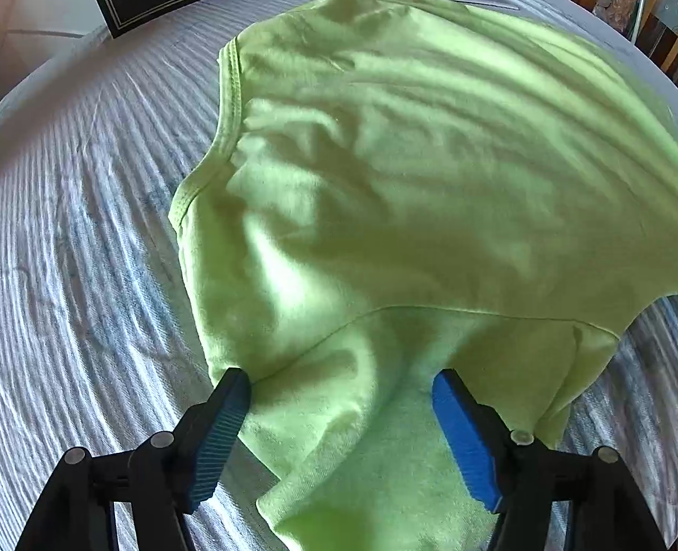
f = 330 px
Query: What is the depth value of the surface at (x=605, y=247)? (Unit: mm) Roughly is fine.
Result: 138 millimeters.
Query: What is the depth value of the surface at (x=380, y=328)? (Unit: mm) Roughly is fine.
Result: 114 millimeters.
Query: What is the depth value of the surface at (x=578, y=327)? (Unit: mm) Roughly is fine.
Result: 116 millimeters.
